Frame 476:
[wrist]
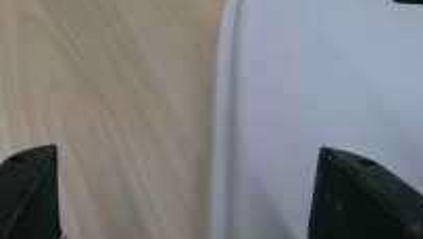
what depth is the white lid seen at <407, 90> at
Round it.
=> 15 centimeters
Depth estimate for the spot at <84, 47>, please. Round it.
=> 18 centimeters
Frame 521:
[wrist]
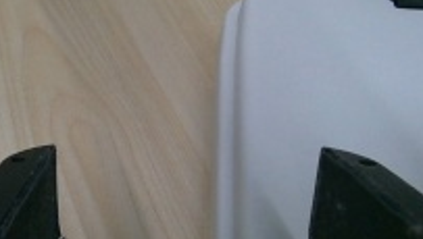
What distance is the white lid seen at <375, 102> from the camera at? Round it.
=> 15 centimeters
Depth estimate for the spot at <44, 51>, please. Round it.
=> 18 centimeters
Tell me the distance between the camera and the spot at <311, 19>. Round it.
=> 16 centimeters
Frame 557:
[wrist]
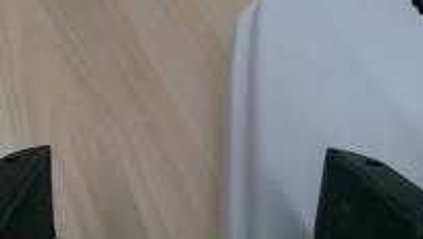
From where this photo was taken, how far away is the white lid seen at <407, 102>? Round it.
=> 14 centimeters
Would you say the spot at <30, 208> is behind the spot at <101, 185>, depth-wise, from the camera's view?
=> nope
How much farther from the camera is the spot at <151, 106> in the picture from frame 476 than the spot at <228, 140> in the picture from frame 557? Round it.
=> 2 centimeters
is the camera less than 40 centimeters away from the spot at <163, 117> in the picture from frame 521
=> yep
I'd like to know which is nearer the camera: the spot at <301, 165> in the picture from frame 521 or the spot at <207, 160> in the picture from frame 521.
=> the spot at <301, 165> in the picture from frame 521
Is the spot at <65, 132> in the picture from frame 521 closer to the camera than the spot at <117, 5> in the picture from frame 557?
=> yep
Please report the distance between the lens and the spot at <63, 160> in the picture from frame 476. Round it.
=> 15 centimeters
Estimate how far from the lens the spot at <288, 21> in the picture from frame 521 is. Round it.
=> 16 centimeters
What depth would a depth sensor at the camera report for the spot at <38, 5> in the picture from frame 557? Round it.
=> 18 centimeters
